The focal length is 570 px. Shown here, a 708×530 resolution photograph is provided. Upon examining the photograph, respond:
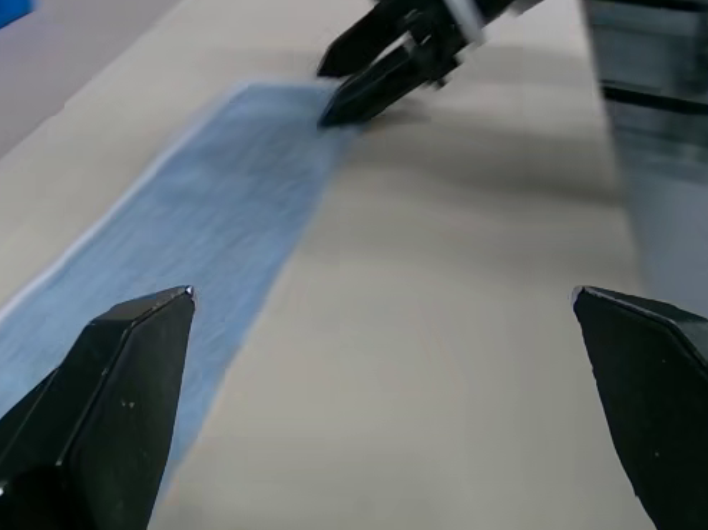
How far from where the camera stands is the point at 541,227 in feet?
1.003

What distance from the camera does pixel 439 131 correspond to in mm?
378

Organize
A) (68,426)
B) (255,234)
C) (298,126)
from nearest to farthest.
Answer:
(68,426), (255,234), (298,126)

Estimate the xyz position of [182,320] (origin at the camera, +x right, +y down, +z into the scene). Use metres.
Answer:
(-0.030, 0.010, 0.097)

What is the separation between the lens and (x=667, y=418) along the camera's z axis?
0.249 ft

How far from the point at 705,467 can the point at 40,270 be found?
296 mm

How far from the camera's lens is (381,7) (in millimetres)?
363

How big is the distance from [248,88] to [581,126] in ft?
0.781

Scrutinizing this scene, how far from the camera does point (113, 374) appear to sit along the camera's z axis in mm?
68

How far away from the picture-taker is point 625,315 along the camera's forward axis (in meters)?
0.087

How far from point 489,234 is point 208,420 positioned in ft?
0.560

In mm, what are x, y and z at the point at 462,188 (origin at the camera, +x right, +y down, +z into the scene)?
(63, -45, 331)

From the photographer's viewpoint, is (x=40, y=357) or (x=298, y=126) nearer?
(x=40, y=357)

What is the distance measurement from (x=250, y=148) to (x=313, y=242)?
0.327 feet

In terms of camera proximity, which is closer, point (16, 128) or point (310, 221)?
point (310, 221)

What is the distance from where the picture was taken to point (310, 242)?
29.9cm

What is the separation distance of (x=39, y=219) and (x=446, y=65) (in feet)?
0.847

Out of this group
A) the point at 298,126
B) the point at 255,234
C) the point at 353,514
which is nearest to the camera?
the point at 353,514

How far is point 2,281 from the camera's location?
0.912 ft

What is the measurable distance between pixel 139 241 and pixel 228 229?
0.152 ft

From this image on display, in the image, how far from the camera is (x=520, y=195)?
1.068ft

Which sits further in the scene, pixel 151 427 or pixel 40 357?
pixel 40 357

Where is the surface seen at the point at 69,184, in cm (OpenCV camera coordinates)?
(-17.4, -5.0, 34.0)
